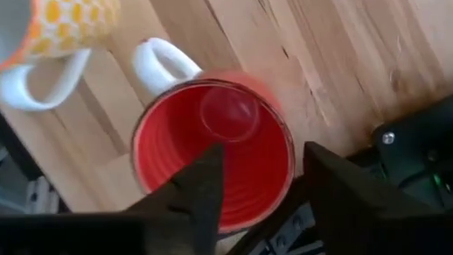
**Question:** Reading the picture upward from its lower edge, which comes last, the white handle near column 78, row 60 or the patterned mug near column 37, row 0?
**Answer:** The patterned mug

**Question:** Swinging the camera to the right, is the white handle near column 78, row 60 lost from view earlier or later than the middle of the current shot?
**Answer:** Earlier

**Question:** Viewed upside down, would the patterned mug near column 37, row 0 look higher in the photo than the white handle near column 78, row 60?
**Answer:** No

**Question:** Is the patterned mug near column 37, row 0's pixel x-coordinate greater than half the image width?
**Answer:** No

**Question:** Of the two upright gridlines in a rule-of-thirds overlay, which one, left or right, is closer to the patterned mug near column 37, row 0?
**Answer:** Left

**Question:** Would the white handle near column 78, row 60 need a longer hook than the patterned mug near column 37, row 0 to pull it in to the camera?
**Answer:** Yes

